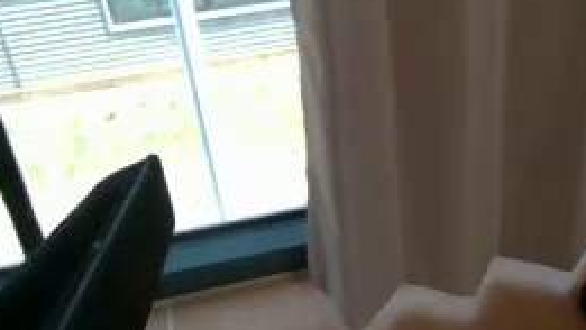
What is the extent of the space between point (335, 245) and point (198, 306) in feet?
1.179

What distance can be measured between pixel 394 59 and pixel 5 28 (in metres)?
0.561

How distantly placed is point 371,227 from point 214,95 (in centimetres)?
35.6

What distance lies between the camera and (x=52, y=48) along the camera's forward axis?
3.753ft

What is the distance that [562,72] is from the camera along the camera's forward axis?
102.4cm

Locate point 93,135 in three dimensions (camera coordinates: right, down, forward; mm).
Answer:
(-315, -46, 1230)

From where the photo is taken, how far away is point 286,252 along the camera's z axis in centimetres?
132.0

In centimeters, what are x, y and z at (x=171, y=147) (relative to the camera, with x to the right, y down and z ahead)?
(-19.9, -3.0, 127.1)

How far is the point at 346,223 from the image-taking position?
3.444 ft

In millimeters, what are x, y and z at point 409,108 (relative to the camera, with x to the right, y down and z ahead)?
(162, -78, 1009)

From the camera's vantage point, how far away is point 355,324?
113.4 cm

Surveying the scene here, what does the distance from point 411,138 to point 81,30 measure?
0.511 meters

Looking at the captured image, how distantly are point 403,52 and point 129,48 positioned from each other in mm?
439

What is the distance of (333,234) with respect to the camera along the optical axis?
1077mm

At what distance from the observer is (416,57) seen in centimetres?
96.8

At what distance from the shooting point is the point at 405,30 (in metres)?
0.947

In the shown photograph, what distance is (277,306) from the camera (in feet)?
4.248
